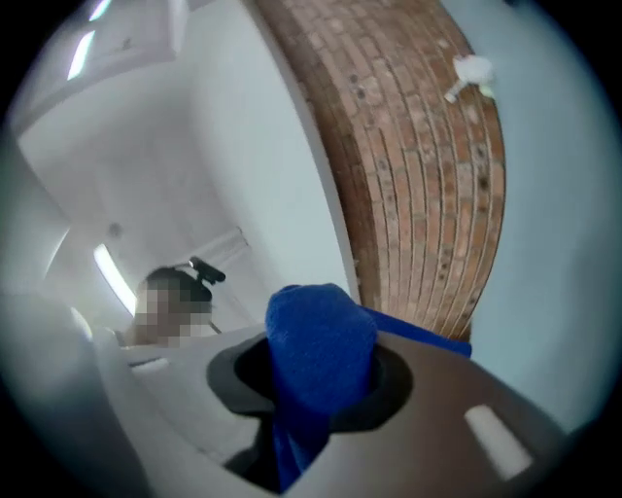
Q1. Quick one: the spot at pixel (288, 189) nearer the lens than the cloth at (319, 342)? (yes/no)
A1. no

